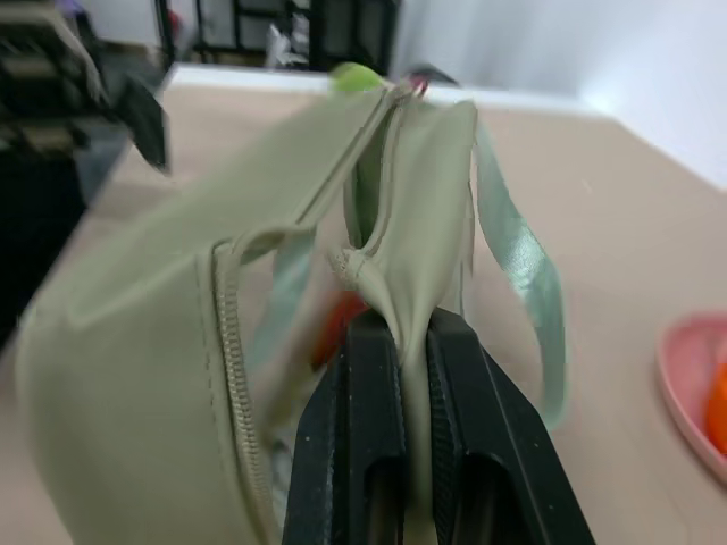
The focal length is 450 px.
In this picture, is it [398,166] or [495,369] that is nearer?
[495,369]

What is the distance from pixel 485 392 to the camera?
0.07 metres

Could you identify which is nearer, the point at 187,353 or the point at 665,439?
the point at 187,353

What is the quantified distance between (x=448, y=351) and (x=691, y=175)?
2.350ft

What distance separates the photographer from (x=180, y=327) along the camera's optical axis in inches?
3.24

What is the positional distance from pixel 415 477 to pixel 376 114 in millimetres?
114

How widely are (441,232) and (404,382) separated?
42 mm

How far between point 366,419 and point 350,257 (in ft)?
0.14

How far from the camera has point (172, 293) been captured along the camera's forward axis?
0.08 meters

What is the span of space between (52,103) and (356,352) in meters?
0.23

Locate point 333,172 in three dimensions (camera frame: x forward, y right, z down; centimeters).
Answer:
(13.1, -0.7, -2.9)

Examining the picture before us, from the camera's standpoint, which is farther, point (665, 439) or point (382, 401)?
point (665, 439)

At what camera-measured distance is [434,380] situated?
69 millimetres

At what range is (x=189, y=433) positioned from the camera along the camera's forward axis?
0.274 feet

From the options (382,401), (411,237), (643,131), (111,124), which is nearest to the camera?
(382,401)

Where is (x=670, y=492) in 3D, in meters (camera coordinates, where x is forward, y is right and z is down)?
(0.237, 0.168, 0.118)

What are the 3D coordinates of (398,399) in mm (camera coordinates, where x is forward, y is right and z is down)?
(64, 6, 18)

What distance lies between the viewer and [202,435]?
8.3 centimetres

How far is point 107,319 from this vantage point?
8.5 centimetres

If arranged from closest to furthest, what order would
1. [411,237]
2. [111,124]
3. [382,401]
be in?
[382,401] < [411,237] < [111,124]

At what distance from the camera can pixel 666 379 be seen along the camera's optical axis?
271 millimetres

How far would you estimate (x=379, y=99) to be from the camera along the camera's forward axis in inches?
5.95
